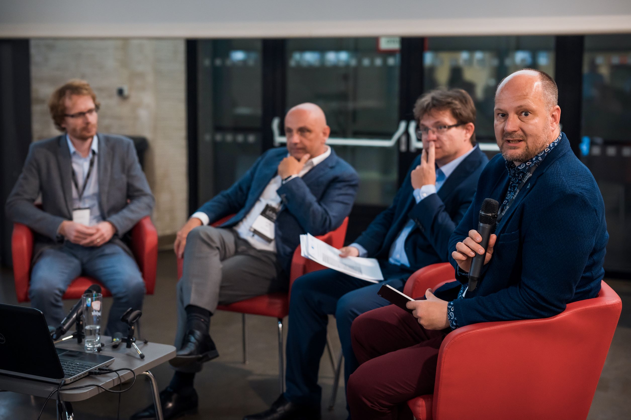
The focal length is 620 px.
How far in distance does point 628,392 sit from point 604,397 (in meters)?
0.15

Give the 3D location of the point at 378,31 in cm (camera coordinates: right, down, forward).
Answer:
(39, -111, 388)

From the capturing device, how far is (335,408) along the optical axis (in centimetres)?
267

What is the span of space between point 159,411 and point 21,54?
355 cm

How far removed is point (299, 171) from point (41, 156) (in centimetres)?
130

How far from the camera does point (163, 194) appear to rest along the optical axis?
18.0 ft

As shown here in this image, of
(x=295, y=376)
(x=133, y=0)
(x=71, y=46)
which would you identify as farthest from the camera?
(x=71, y=46)

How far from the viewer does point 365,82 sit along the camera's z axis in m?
5.16

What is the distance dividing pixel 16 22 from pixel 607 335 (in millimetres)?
4362

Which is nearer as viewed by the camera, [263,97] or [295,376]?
[295,376]

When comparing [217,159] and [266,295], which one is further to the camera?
[217,159]

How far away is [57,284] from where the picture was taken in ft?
9.06

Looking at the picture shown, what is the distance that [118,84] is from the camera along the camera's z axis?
5227mm

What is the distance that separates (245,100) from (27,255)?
9.53 ft

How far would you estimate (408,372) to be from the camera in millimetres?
1811

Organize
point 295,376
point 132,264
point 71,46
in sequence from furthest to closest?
point 71,46 > point 132,264 > point 295,376

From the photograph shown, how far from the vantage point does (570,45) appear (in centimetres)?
446

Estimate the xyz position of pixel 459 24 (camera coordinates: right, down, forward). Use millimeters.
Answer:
(859, -1103, 3715)

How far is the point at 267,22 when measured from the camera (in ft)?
13.4

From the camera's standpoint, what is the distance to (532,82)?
1726 millimetres

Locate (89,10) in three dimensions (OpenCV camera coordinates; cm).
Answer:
(-157, -138, 431)

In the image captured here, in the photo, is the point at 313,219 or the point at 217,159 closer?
the point at 313,219

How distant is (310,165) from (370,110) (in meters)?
2.30
